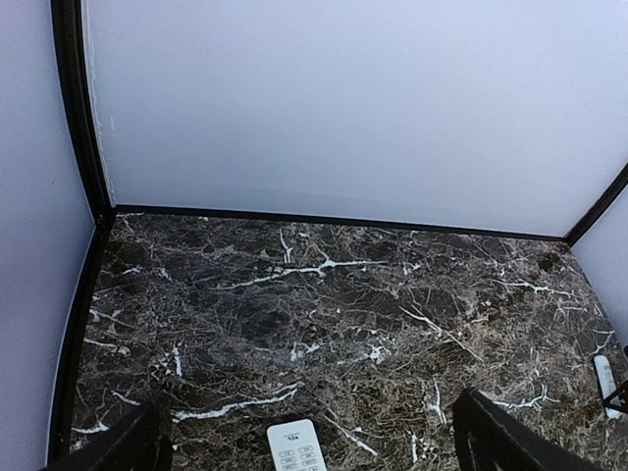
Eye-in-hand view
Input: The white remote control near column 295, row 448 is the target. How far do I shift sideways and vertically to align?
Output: Needs 1.4 cm to the left and 26.1 cm down to point at the white remote control near column 295, row 448.
